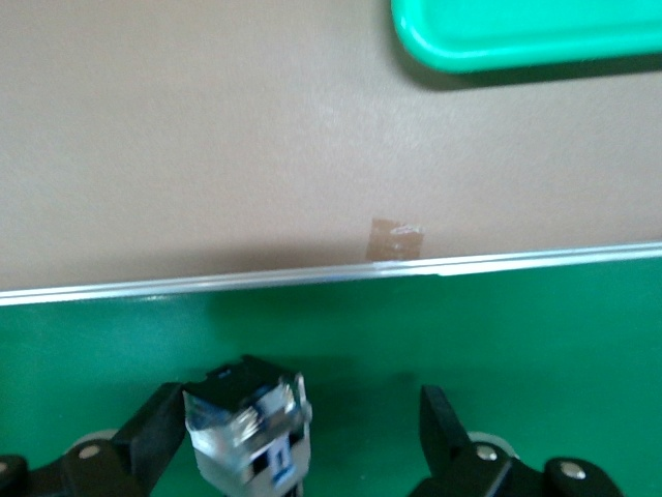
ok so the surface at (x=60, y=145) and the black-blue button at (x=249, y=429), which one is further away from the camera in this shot the surface at (x=60, y=145)
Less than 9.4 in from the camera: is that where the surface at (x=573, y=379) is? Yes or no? yes
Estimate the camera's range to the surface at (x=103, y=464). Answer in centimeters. 10.0 cm
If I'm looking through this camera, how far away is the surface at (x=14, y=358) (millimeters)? 158 mm
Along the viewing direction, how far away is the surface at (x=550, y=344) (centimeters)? 15.2 cm
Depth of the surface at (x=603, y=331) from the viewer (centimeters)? 15.1 cm
